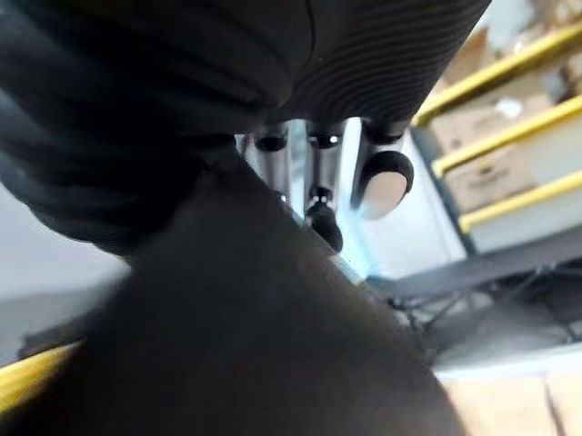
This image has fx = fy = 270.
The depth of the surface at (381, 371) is 6.1 centimeters.
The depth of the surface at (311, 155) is 11.2 centimeters.
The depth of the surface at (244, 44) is 4.4 centimeters.
